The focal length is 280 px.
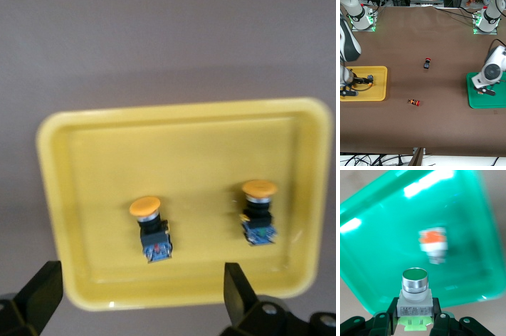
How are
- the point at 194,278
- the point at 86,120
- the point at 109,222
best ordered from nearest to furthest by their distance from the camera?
the point at 86,120
the point at 109,222
the point at 194,278

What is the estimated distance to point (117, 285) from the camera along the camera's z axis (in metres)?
0.381

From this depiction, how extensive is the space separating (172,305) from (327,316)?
0.304m

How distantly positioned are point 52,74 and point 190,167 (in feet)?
0.631

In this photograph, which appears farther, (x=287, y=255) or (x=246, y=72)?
(x=287, y=255)

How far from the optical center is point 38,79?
30.8 centimetres

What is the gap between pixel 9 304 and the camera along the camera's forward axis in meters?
0.106

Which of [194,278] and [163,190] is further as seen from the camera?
[194,278]

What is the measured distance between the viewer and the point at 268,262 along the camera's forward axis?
0.385m

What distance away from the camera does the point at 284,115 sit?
0.322 m

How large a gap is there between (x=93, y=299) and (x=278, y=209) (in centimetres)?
27.4

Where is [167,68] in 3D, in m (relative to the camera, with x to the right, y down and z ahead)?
(0.000, -0.111, 0.309)

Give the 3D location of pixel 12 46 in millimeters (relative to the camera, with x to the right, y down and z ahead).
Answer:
(-170, -133, 297)

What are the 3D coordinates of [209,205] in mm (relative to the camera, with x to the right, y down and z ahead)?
(53, 49, 357)

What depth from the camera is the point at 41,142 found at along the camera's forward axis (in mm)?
304

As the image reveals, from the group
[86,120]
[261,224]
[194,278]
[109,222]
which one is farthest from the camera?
[194,278]

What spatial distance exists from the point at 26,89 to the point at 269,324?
0.325m

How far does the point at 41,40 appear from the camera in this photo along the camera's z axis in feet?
0.973

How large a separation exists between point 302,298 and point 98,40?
1.442ft

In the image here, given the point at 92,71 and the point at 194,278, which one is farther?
the point at 194,278

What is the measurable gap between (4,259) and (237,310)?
1.177ft

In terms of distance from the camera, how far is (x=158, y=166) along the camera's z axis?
0.340 metres

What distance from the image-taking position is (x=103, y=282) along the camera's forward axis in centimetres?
38.3
